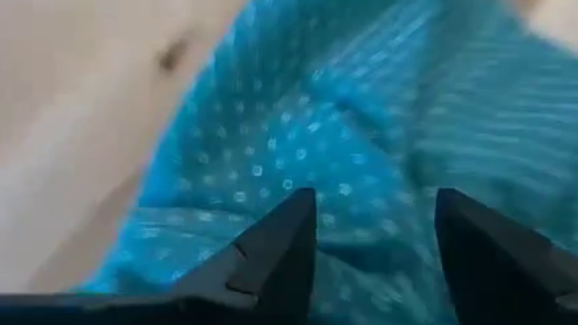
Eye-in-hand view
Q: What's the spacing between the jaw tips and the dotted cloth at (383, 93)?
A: 49 mm
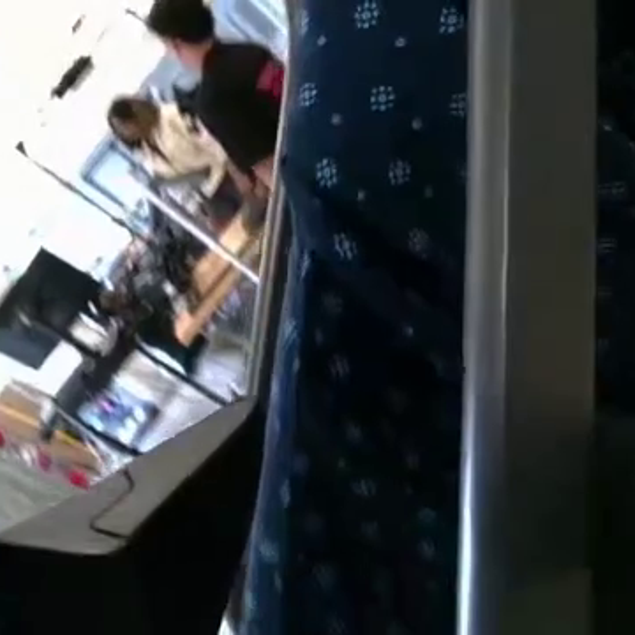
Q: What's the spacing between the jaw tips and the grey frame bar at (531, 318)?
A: 34 mm
